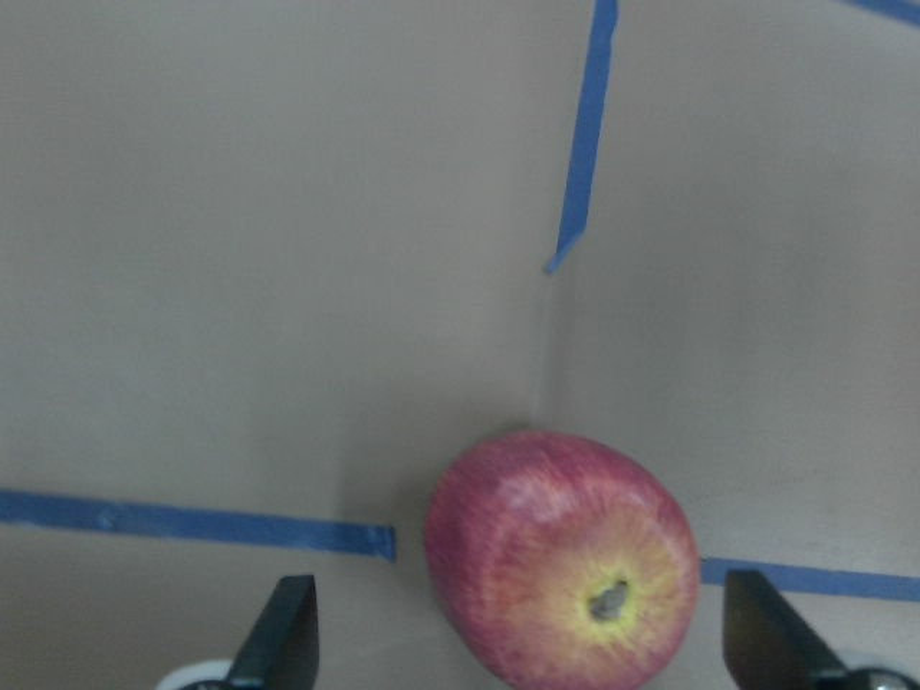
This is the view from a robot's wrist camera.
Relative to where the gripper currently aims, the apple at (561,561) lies 1.3 centimetres right and 0.1 centimetres up.
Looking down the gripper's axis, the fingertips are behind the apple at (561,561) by 1.1 centimetres.
